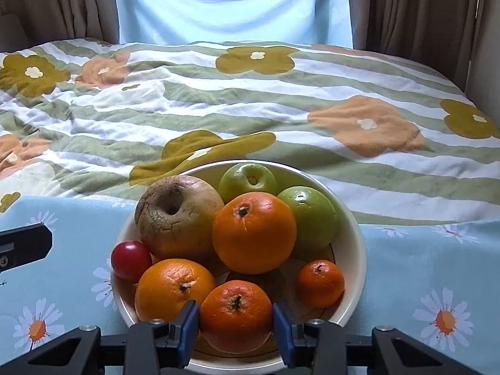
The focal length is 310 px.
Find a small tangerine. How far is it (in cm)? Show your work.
Pixel: (320, 282)
Edges: (320, 259), (320, 309)
Span in the image = 309 − 259 = 50 px
Actual span ≈ 3.6 cm
Distance = focal length × actual span / span in the image = 310 × 3.6 / 50 = 22.3 cm
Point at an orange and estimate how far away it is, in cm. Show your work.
Pixel: (236, 313)
Edges: (236, 280), (236, 354)
Span in the image = 354 − 280 = 74 px
Actual span ≈ 3.4 cm
Distance = focal length × actual span / span in the image = 310 × 3.4 / 74 = 14.2 cm
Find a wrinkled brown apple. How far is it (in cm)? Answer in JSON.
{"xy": [179, 221], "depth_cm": 22.0}
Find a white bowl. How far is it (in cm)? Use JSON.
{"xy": [356, 244], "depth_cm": 23.0}
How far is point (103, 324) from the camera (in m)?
0.241
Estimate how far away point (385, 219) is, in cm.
50.6
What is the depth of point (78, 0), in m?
1.021
